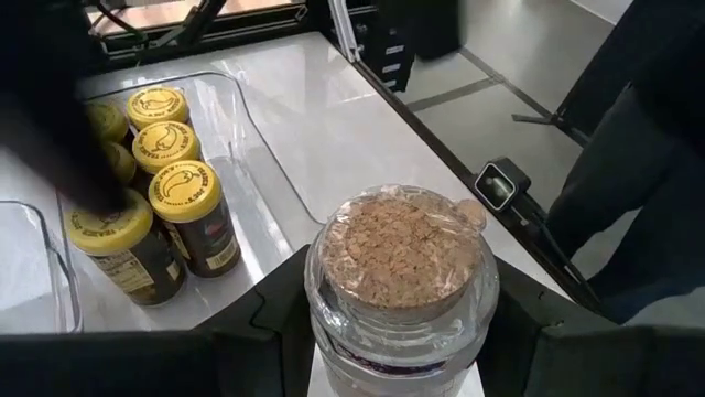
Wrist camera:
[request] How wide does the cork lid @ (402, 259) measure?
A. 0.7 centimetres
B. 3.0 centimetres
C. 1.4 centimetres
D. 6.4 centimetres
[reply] B
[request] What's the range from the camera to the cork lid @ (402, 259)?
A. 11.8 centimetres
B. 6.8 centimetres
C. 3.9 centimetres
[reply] B
